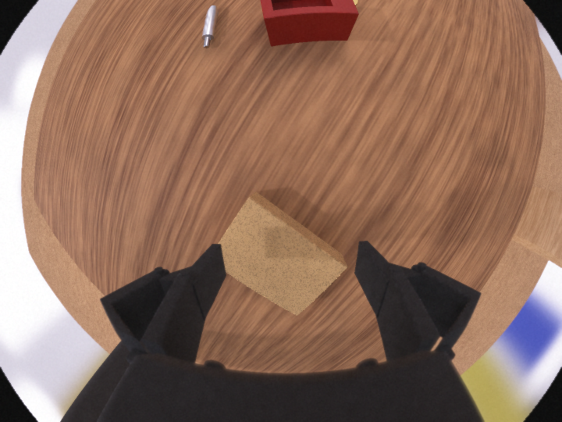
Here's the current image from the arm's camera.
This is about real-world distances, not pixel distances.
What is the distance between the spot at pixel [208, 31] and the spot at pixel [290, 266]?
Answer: 20.5 centimetres
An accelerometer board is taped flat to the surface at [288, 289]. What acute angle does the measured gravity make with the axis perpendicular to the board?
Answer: 0 deg
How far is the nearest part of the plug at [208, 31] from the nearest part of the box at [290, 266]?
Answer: 13.4 centimetres
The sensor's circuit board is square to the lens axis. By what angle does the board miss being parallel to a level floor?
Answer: 15 deg
